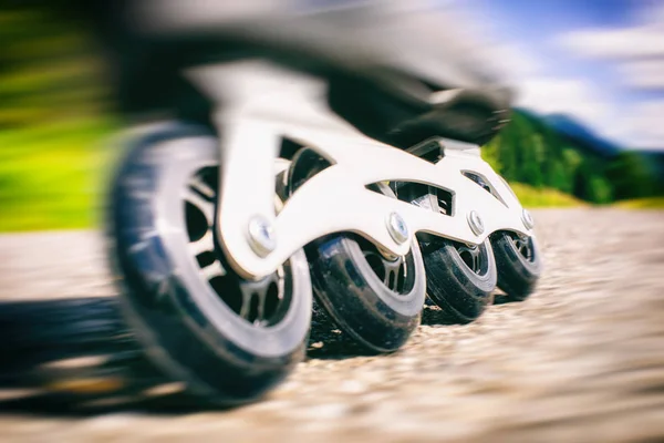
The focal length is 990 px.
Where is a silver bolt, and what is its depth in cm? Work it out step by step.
Position in the image: (261, 236)
Opposite edges: (257, 215), (266, 256)
Size in pixels = √((266 - 257)² + (256 - 215)²) = 42 px
Physical size ≈ 1.4 cm
Depth = focal length · physical size / size in pixels = 990 · 1.4 / 42 = 33.0 cm
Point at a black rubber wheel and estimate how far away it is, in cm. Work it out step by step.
Position in the image: (198, 275)
Opposite edges: (134, 146), (258, 397)
Size in pixels = √((258 - 134)² + (397 - 146)²) = 280 px
Physical size ≈ 8.6 cm
Depth = focal length · physical size / size in pixels = 990 · 8.6 / 280 = 30.4 cm
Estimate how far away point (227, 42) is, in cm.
30.3
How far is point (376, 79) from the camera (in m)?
0.356
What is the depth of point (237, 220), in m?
0.318
